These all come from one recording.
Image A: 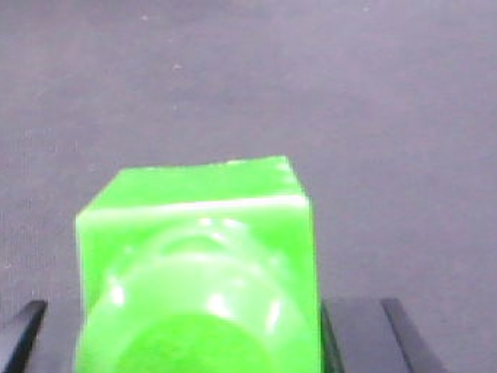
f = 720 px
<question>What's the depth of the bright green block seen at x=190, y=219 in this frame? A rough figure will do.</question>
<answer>103 mm</answer>
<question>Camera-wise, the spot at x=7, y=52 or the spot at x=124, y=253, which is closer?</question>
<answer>the spot at x=124, y=253</answer>
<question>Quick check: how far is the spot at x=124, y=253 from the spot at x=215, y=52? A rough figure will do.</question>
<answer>729 mm</answer>
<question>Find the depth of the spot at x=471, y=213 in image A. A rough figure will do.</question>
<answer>622 mm</answer>
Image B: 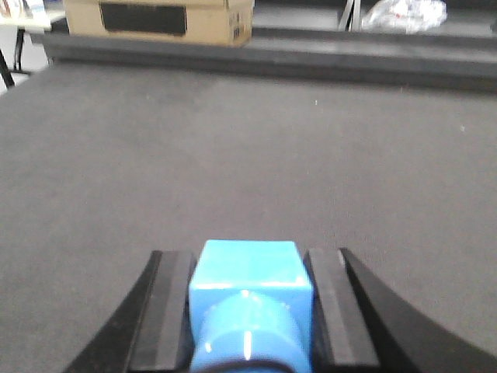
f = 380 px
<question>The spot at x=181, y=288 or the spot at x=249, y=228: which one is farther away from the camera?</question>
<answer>the spot at x=249, y=228</answer>
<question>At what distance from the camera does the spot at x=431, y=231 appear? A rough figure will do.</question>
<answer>586 mm</answer>
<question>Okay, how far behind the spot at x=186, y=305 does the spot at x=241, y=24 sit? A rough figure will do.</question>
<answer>1018 mm</answer>
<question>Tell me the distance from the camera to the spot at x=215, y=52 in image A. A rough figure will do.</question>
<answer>813 mm</answer>
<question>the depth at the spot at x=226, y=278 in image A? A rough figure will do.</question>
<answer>93 mm</answer>
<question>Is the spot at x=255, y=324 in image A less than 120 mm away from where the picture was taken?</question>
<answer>yes</answer>
